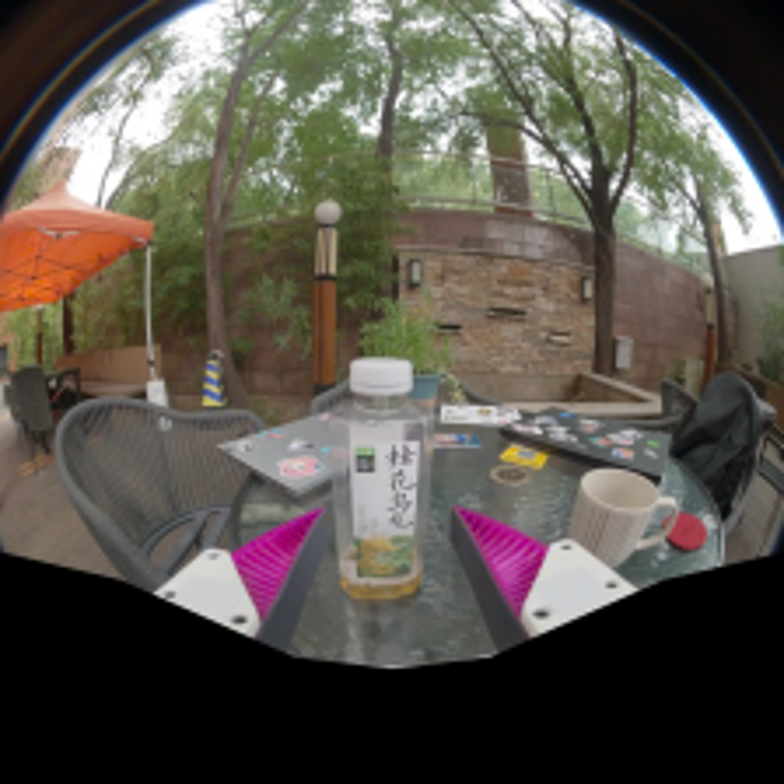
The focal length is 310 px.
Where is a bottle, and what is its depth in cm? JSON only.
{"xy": [379, 446], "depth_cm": 18.8}
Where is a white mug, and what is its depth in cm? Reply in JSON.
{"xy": [614, 509], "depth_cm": 18.7}
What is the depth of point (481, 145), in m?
2.71
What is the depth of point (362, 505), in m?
0.19
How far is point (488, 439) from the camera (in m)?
0.59
